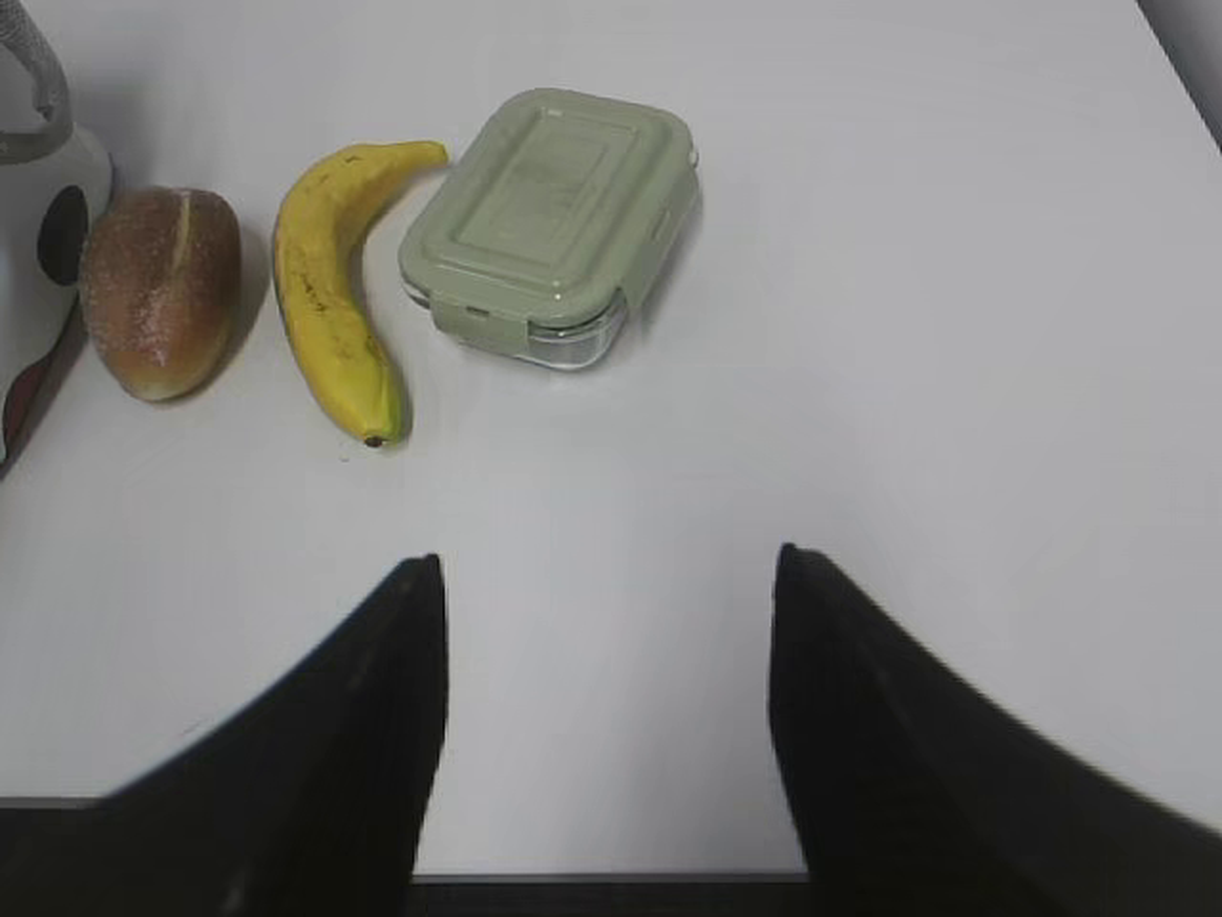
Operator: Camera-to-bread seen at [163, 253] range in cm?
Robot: 41.2 cm
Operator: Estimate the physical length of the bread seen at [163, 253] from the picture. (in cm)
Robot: 9.8 cm
